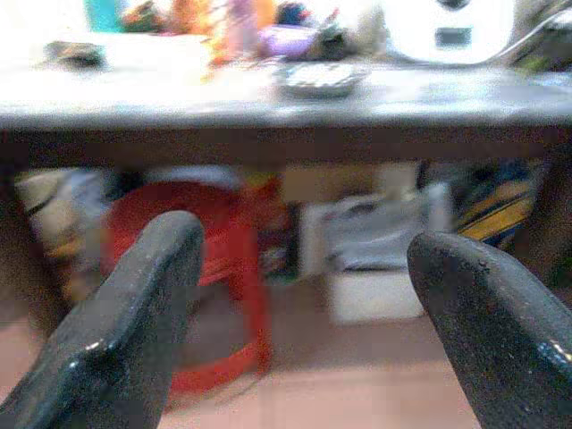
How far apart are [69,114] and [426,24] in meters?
0.81

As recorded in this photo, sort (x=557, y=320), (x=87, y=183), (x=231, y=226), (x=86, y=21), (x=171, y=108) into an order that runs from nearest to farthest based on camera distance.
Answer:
(x=557, y=320)
(x=171, y=108)
(x=231, y=226)
(x=86, y=21)
(x=87, y=183)

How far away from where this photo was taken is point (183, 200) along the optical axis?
84.3 centimetres

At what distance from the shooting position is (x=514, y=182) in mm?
917

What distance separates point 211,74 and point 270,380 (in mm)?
773

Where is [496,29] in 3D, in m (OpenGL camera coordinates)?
(0.507, 0.448, -0.872)

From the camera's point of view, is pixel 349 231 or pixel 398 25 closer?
pixel 398 25

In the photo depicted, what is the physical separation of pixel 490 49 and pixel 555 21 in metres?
0.22

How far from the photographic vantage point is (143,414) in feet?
0.22

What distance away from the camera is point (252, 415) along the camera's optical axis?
872 mm

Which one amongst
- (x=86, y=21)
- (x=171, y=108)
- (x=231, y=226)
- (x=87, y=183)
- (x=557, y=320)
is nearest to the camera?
(x=557, y=320)

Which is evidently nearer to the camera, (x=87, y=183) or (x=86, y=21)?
(x=86, y=21)

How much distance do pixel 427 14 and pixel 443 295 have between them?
0.99m

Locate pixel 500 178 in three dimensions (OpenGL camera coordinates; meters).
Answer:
(0.573, 0.095, -0.966)

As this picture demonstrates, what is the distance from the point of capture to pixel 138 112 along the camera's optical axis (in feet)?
1.76

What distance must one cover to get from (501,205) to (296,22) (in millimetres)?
752

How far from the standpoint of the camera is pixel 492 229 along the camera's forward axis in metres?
0.98

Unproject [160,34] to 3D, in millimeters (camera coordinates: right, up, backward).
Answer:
(-335, 468, -937)

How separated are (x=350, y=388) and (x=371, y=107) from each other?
0.72 meters

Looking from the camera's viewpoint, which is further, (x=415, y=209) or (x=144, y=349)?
(x=415, y=209)

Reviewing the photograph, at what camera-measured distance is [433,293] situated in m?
0.09

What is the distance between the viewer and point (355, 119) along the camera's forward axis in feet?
1.71

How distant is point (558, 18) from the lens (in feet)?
3.00
